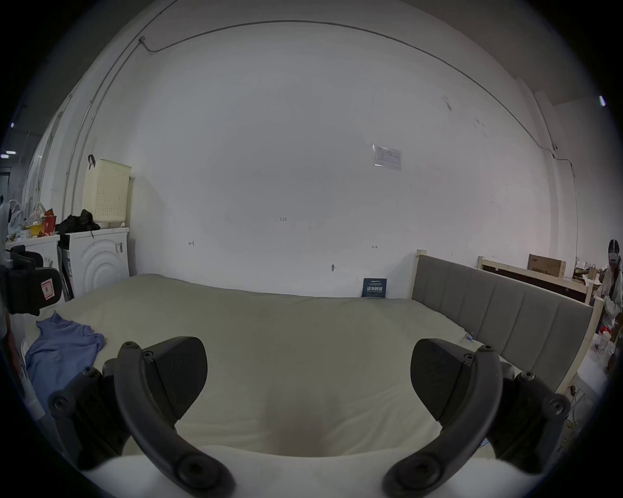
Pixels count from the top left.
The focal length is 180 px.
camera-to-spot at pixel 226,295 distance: 96.6 cm
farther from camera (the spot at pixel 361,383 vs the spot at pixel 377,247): the spot at pixel 377,247
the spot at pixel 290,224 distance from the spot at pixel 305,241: 14.4 cm
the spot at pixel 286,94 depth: 101.3 cm
